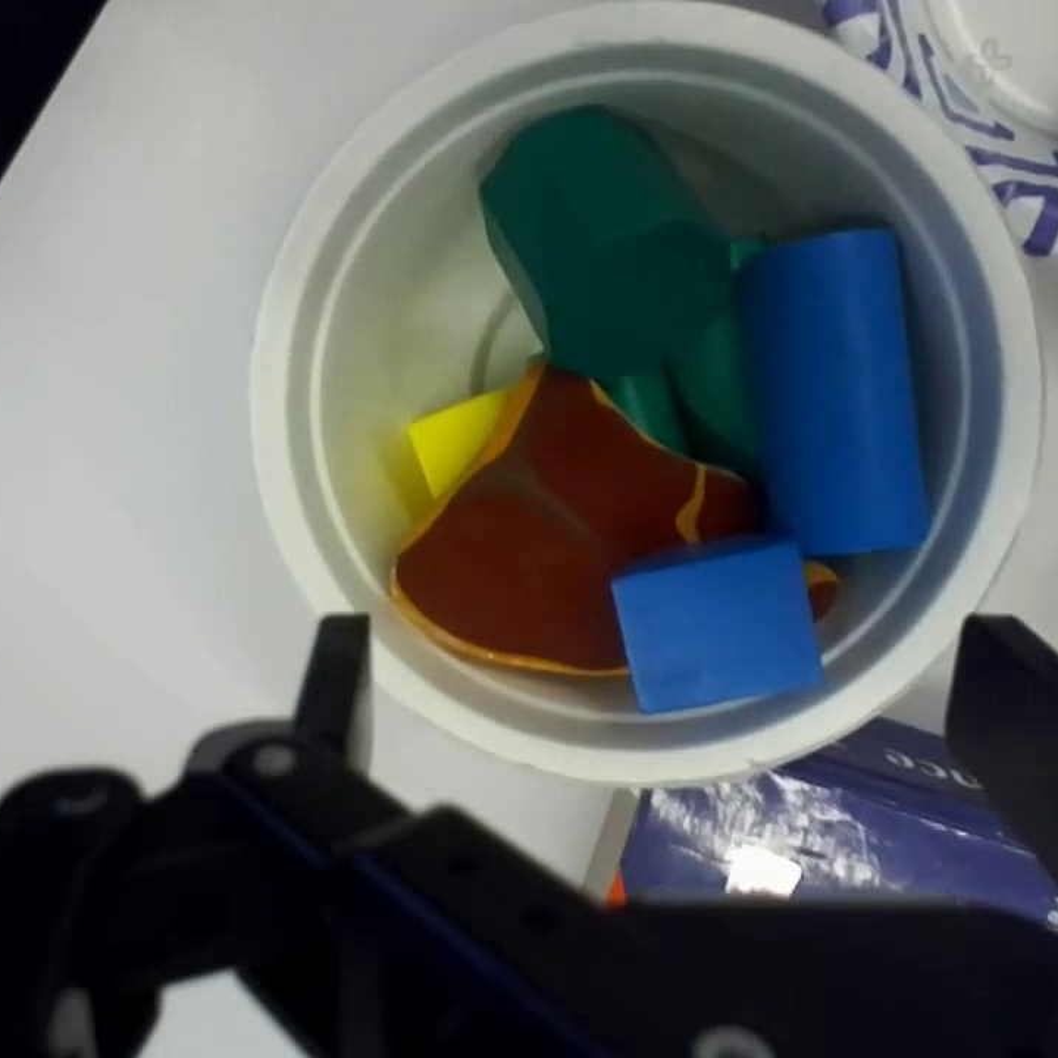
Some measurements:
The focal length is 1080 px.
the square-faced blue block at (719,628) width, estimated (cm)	3.9
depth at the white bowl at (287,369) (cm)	22.1
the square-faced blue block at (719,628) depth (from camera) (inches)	8.8
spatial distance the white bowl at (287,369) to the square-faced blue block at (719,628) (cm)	10.4
